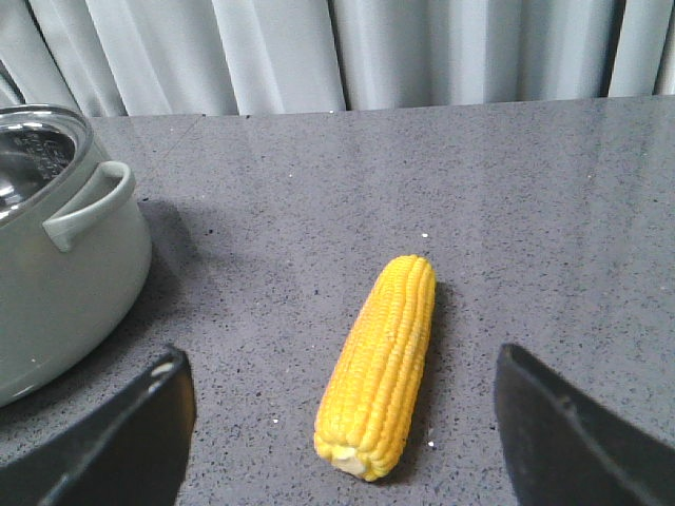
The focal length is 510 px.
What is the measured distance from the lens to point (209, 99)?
27.91 inches

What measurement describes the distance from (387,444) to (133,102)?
650mm

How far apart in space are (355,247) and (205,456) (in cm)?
20.4

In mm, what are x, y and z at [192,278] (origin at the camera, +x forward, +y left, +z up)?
(447, 129, -32)

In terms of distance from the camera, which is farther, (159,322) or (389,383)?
(159,322)

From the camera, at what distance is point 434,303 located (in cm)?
35.2

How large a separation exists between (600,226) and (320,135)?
0.328 metres

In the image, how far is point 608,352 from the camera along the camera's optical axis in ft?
1.072

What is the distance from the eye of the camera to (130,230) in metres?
0.398

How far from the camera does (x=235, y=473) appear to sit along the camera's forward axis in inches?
11.93

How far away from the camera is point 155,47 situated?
667mm

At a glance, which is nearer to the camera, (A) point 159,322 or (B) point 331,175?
(A) point 159,322

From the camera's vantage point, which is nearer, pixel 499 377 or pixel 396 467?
pixel 499 377

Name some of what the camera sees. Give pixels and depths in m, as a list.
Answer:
- corn (382,364): 0.289 m

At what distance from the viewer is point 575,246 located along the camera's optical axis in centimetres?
40.4

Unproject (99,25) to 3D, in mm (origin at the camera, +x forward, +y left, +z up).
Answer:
(668, 310, 277)

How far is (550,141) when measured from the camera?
1.723 ft

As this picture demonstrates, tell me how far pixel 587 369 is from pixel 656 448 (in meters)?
0.272
